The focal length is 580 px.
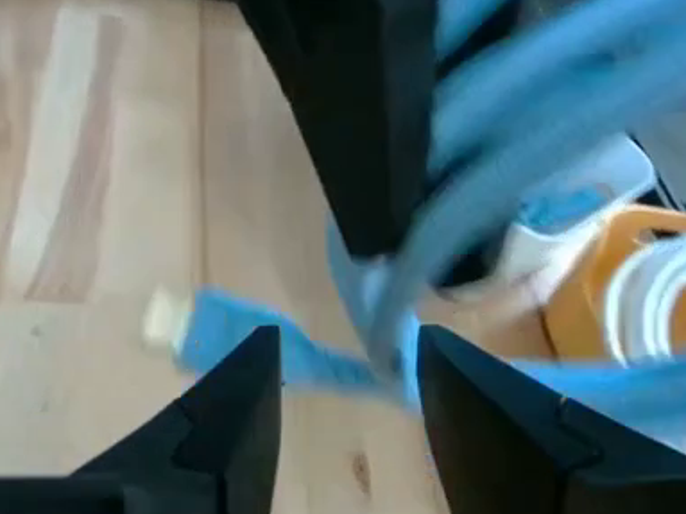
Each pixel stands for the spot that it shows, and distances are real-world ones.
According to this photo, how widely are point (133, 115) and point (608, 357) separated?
1.000 feet

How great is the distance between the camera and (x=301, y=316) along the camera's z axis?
31.6cm

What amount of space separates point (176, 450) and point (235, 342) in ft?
0.777

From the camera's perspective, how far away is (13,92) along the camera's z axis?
1.110 ft

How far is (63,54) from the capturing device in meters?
0.369

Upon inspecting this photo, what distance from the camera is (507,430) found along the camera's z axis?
7.7cm

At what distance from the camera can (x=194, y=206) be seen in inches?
13.18

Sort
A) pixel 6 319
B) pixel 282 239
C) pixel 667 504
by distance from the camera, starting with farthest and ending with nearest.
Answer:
pixel 282 239, pixel 6 319, pixel 667 504

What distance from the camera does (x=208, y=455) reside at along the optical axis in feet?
0.201

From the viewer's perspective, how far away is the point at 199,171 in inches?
13.82

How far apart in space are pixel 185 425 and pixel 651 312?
291 millimetres

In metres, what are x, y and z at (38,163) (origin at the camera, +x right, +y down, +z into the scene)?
(-0.171, -0.052, 0.316)

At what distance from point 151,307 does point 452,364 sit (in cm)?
22.7

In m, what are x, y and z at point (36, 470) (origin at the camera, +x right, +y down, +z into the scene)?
(-0.127, 0.088, 0.231)

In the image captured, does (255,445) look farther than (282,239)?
No

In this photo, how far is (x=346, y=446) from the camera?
0.283 m

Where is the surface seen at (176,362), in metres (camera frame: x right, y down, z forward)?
(-0.081, 0.051, 0.278)

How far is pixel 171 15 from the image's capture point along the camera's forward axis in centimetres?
42.7

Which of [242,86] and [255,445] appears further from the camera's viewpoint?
[242,86]

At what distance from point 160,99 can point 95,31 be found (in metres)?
0.076

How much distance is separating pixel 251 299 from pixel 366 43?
0.813 feet

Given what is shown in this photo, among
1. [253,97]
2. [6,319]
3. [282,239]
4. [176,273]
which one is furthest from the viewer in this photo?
[253,97]

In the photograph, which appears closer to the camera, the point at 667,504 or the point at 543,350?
the point at 667,504
